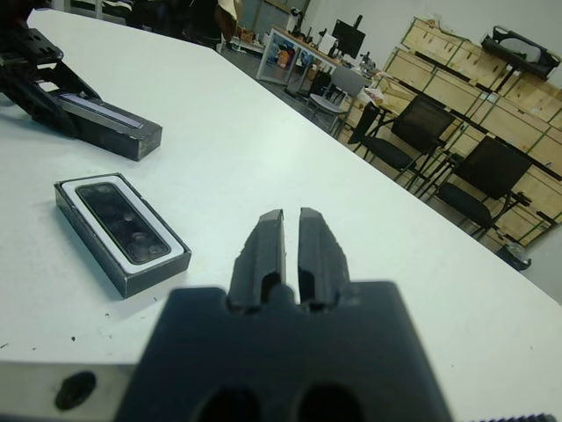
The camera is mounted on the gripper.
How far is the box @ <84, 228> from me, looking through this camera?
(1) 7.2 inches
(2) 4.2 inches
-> 1
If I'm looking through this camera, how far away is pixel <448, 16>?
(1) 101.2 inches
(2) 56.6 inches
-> 1
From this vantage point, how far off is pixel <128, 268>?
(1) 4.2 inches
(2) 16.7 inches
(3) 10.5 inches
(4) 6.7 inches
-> 4
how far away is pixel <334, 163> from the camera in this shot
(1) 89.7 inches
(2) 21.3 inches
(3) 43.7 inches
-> 2
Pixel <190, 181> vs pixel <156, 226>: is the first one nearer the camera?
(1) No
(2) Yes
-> 1
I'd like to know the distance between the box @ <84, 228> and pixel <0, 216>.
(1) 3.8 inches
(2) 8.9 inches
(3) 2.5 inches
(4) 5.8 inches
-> 3
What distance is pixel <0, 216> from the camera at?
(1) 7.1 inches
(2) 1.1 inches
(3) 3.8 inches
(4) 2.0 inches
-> 1
